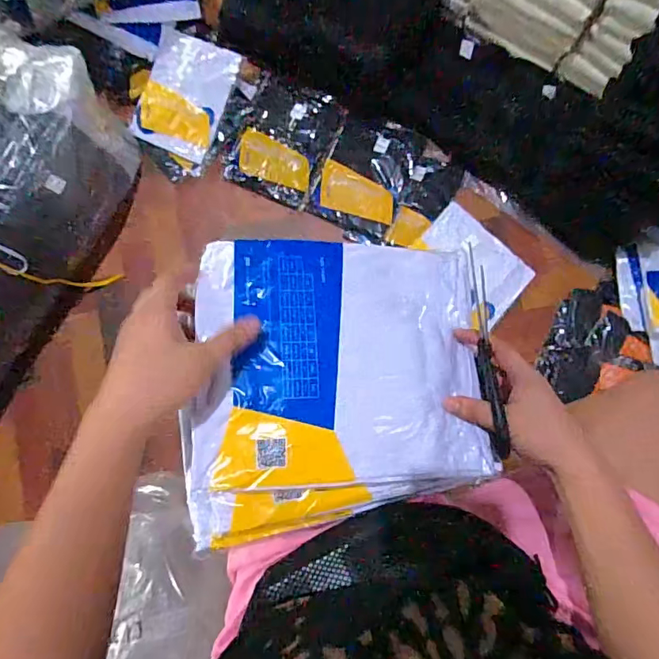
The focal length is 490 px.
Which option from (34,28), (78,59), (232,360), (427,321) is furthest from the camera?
(34,28)

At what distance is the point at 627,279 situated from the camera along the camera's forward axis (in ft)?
3.422

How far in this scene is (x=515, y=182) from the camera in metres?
1.113

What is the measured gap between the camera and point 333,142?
3.702 ft

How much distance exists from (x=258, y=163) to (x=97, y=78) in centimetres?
42.7

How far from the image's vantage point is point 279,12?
109.2cm

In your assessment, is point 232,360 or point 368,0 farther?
point 368,0

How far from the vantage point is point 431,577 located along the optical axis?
1.226 ft

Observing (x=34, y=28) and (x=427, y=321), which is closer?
(x=427, y=321)

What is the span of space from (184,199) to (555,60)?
0.851 m

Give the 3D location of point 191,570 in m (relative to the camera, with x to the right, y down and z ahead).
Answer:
(-0.204, 0.356, 0.724)

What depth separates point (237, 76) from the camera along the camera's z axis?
1.097 m

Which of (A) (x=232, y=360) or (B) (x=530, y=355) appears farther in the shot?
(B) (x=530, y=355)

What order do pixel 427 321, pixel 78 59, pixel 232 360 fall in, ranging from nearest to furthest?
pixel 232 360 → pixel 427 321 → pixel 78 59

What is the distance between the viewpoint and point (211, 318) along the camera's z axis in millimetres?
419

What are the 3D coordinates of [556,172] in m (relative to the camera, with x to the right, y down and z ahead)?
(0.504, -0.349, 1.091)

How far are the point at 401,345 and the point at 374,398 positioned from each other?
57 millimetres

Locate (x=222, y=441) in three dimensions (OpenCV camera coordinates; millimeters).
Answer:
(-86, 90, 394)

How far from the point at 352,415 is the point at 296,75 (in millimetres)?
989

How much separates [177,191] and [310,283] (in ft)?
2.705

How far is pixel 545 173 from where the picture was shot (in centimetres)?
109.6

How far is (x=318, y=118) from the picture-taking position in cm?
112.8

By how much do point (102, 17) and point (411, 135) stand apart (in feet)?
2.361
